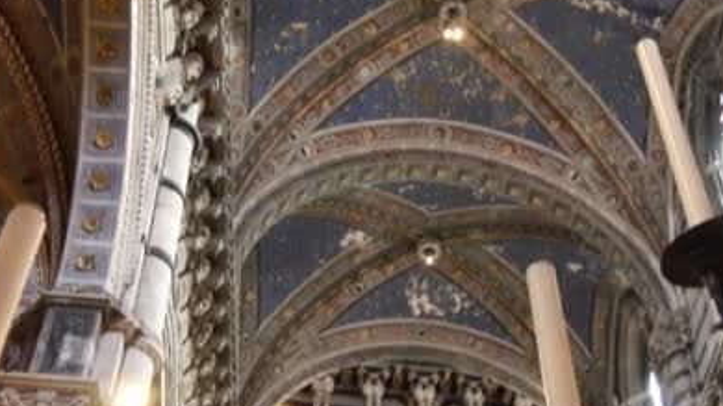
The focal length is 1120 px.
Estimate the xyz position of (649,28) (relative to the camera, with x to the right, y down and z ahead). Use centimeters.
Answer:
(323, -195, 1252)

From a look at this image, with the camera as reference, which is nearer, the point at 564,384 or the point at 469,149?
the point at 564,384

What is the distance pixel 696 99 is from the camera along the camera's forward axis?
12281mm

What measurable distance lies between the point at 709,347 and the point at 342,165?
472 centimetres

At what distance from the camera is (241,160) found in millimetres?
12580

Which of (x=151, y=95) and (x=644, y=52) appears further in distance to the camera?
(x=151, y=95)

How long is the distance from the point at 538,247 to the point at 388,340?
2.71 meters

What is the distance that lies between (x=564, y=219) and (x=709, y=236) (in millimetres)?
11002

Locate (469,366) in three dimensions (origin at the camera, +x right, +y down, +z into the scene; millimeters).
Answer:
(1589, 2390, 16390)

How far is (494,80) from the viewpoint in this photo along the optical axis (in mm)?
13508

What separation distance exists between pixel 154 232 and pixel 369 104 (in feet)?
23.3

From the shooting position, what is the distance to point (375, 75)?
43.7 feet

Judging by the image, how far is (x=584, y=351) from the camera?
51.5ft

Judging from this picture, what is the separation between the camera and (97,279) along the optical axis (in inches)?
239

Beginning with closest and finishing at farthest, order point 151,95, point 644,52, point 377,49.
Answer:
1. point 644,52
2. point 151,95
3. point 377,49

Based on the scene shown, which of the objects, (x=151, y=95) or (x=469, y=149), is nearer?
(x=151, y=95)

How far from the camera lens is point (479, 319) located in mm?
16254

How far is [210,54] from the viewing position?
7731 mm

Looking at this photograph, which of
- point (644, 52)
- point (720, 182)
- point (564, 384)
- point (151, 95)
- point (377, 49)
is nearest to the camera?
point (564, 384)

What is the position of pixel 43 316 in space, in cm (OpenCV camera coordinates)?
(-165, 59, 587)

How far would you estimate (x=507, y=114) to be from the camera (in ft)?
44.8

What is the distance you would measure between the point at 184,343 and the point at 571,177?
6485 millimetres

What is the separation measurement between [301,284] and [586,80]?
15.8ft
